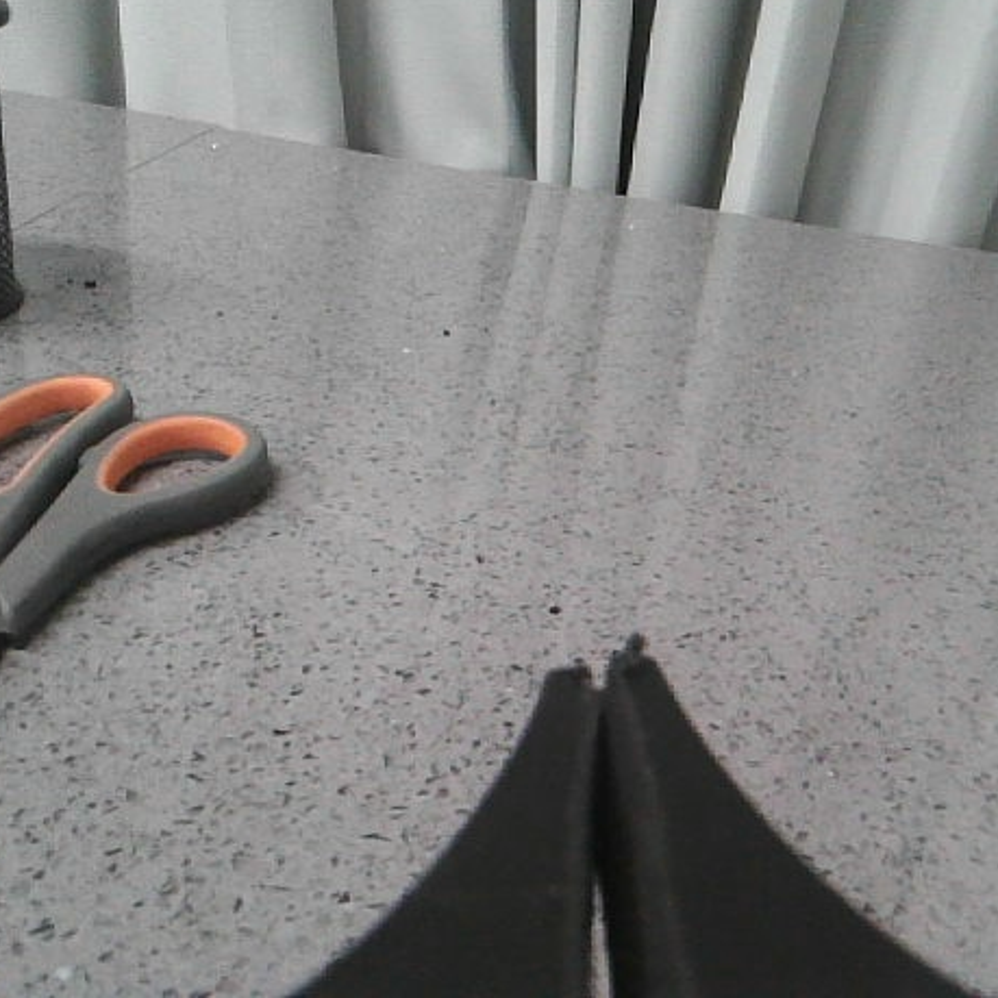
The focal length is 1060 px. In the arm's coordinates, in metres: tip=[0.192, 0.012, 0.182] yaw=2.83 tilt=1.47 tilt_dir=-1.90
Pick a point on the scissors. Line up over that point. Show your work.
Scissors: pixel (44, 499)
Where the gripper would land: below the image
Gap right in the image ≈ -0.127 m
Gap up in the image ≈ 0.136 m
Image right, in the arm's axes = (cos(yaw), sin(yaw)) = (cos(2.83), sin(2.83)) = (-0.952, 0.307)
Image up, in the arm's axes = (-sin(yaw), cos(yaw)) = (-0.307, -0.952)
Move = gap right · image right + gap up · image up = -0.127 · (-0.952, 0.307) + 0.136 · (-0.307, -0.952) = (0.079, -0.168) m
New position = tip + move = (0.192, 0.012) + (0.079, -0.168) = (0.271, -0.156) m
Length of the move = √(0.079² + (-0.168)²) = 0.186 m
Lined up to begin with (within 0.02 m)? 0.186 ≥ 0.02, so no
